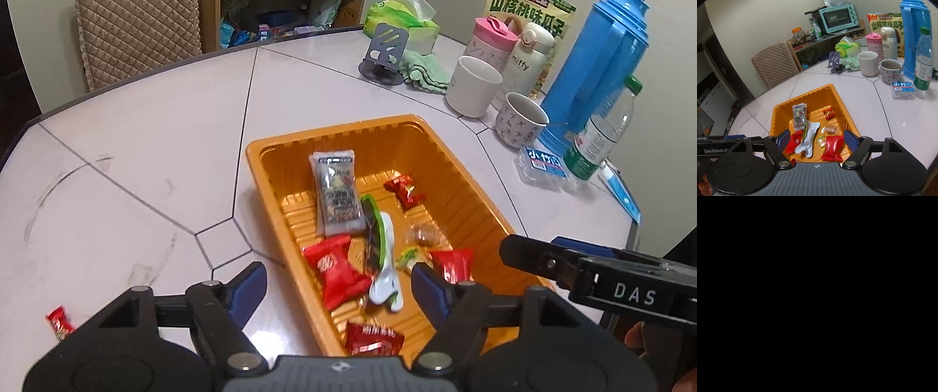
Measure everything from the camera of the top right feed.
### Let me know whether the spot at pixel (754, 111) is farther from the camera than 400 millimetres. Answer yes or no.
yes

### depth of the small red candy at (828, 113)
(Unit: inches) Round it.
13

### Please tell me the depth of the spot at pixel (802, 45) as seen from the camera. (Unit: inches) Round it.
41

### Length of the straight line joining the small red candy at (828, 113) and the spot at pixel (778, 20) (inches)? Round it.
52

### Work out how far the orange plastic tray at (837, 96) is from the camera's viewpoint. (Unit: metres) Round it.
0.30

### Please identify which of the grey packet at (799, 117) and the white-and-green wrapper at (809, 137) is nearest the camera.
white-and-green wrapper

